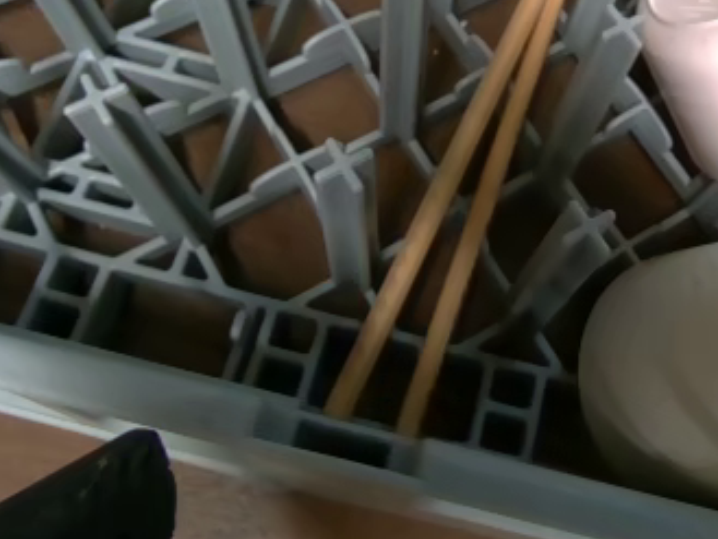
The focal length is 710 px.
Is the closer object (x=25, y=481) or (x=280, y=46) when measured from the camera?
(x=25, y=481)

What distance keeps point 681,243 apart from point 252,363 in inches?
5.62

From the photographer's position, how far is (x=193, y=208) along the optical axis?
0.211 meters

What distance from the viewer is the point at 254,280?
238mm

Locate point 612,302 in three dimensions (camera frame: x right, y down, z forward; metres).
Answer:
(0.073, 0.010, 0.197)

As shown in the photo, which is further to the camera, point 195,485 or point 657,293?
point 195,485

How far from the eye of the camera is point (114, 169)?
0.178 meters

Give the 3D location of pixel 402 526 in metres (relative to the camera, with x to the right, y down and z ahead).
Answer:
(0.014, 0.077, 0.217)

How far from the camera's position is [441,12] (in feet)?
0.802

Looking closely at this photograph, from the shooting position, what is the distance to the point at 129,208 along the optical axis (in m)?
0.235

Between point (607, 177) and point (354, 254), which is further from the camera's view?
point (607, 177)

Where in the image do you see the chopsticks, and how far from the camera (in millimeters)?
(503, 160), 212 millimeters

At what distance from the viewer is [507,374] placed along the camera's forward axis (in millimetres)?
213

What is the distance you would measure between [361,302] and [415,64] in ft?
0.240

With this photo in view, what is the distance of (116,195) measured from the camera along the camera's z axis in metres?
0.234

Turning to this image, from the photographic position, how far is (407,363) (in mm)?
217

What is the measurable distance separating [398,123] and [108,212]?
0.093 metres
